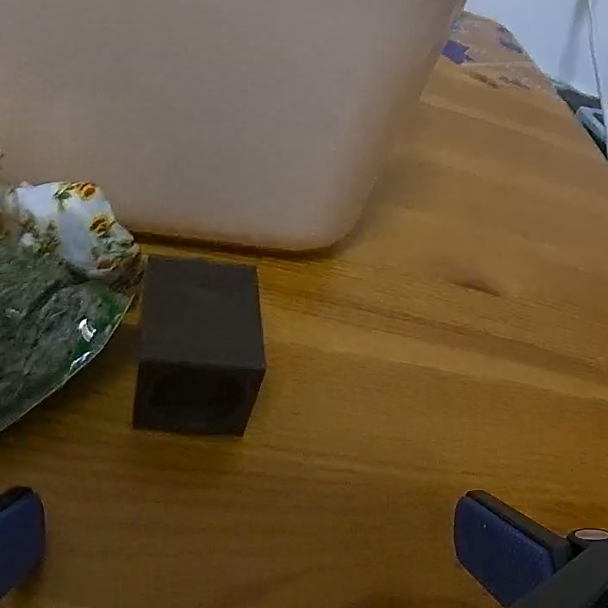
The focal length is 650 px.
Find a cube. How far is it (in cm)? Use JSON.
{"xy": [198, 345], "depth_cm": 16.1}
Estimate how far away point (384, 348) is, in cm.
22.1
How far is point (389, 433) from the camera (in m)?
0.197
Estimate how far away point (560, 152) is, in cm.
38.5
